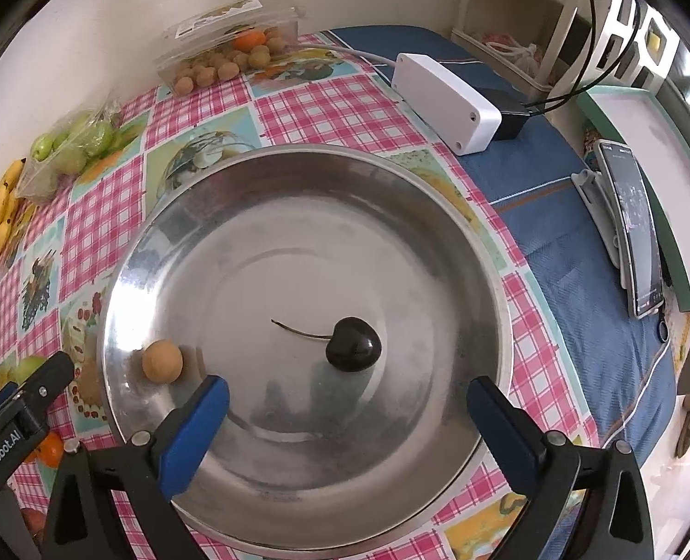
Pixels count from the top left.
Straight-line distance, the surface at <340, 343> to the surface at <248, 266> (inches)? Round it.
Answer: 3 inches
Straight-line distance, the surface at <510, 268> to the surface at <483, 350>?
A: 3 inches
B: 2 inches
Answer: A: 3 inches
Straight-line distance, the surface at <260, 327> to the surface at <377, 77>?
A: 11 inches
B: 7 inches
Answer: A: 11 inches
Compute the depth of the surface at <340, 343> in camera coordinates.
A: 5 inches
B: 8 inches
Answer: A: 5 inches
